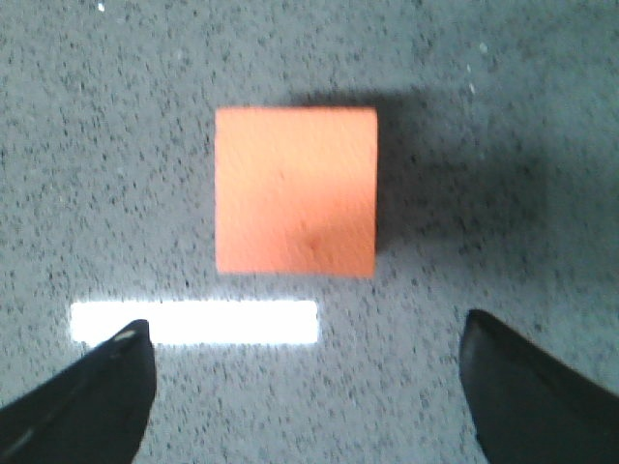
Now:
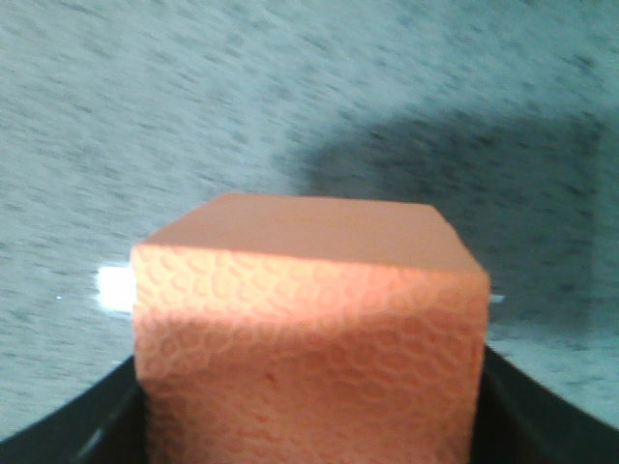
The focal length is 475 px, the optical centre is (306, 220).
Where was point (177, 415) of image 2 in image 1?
on the gripper
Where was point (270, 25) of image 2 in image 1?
out of view
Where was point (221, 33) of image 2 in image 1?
out of view
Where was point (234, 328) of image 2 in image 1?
moved
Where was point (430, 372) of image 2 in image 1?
moved
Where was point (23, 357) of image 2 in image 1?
[18, 242]
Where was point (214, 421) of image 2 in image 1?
on the gripper
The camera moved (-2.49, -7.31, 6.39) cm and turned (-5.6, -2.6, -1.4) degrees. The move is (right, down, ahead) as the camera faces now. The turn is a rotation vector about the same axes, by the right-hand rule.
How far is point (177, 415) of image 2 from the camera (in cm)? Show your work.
In image 1: it moves with the camera, so can't triangulate
Estimated depth ≈ 7.3 cm
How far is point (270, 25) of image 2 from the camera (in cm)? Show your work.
In image 1: out of view, so can't triangulate
Estimated depth ≈ 16.4 cm
